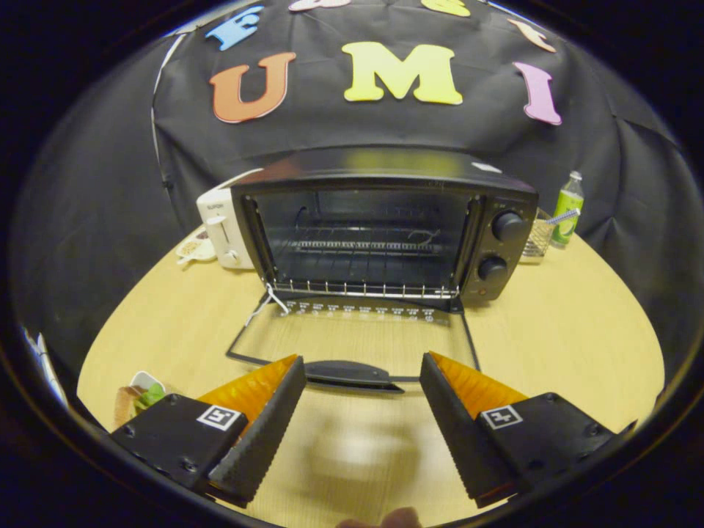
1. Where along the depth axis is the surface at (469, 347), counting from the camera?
23.8 centimeters
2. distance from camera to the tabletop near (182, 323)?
28.7 centimeters
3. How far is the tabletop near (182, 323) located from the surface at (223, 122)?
70.5 centimeters
